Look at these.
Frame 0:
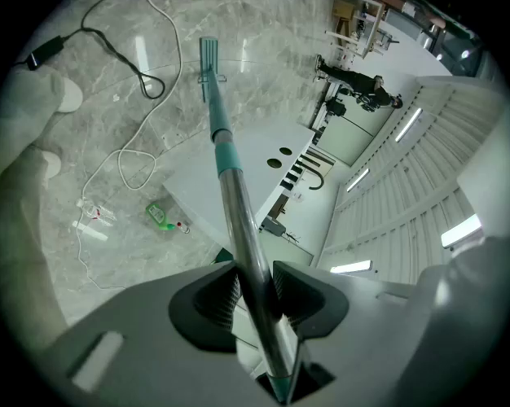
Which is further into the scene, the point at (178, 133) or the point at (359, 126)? the point at (359, 126)
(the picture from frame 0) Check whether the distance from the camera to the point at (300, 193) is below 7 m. yes
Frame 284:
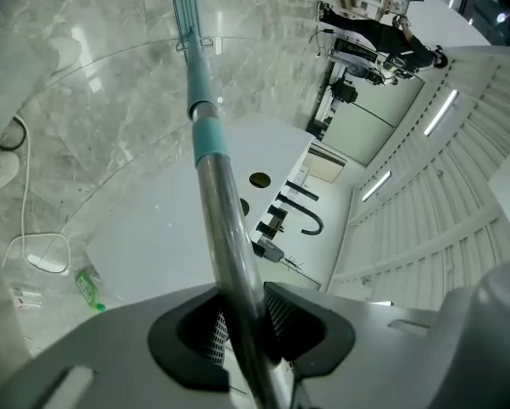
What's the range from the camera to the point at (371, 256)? 2.75 m
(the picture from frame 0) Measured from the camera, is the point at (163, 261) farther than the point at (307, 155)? no
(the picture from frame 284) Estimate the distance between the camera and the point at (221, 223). 0.11 m
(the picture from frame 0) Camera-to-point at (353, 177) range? 4.80 m
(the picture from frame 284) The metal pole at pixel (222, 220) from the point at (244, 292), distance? 0.05 m
